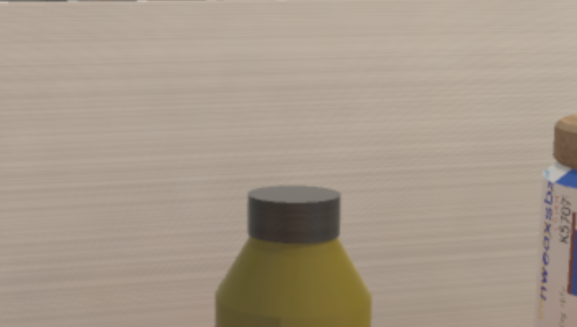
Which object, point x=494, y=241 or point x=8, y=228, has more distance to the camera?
Point x=494, y=241 sits farther back.
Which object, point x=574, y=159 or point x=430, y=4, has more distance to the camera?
Point x=430, y=4 sits farther back.
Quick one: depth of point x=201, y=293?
About 44.0 centimeters.
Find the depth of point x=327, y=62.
I'd say 44.3 centimeters.
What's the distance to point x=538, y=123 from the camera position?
It's roughly 47.8 centimeters from the lens.
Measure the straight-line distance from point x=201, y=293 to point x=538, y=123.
About 16.2 centimeters.
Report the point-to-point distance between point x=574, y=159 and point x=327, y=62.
Approximately 11.0 centimeters.
